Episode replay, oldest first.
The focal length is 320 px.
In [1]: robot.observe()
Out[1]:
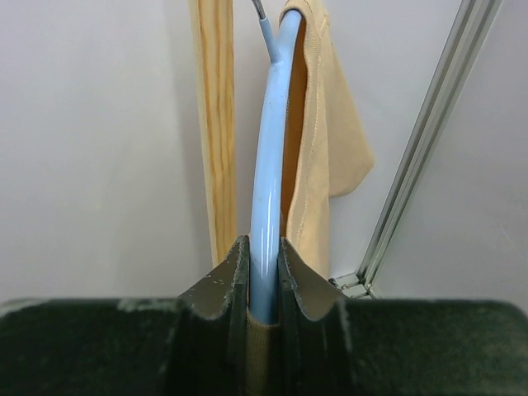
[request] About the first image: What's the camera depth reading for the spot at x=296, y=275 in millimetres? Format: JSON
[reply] {"estimate_mm": 96}
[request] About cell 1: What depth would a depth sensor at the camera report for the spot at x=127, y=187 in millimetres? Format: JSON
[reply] {"estimate_mm": 382}
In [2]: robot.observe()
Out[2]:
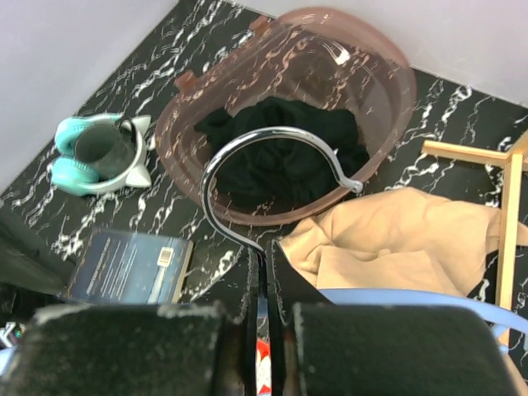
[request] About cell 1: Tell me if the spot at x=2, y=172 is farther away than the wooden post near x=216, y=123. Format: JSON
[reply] {"estimate": true}
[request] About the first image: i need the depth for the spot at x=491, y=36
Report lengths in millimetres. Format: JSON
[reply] {"estimate_mm": 391}
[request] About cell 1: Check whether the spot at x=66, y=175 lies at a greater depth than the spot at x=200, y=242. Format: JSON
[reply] {"estimate": false}
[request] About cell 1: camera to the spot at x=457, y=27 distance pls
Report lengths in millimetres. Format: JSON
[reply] {"estimate_mm": 411}
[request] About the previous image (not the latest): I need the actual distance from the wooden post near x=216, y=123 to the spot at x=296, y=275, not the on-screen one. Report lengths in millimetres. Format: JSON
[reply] {"estimate_mm": 167}
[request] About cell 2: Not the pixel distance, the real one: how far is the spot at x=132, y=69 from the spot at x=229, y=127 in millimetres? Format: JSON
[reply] {"estimate_mm": 382}
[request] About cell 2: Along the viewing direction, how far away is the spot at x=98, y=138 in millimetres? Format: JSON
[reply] {"estimate_mm": 628}
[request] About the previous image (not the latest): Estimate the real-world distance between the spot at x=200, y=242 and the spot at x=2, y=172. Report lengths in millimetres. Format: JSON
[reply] {"estimate_mm": 250}
